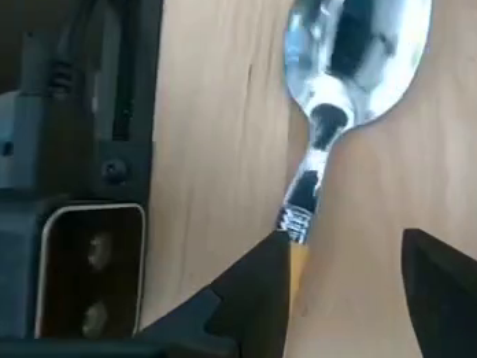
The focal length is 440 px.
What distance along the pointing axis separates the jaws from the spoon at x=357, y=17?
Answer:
4.1 centimetres
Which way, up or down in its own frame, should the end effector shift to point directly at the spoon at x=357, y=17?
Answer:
up
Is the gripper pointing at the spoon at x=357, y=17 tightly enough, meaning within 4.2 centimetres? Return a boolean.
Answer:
false
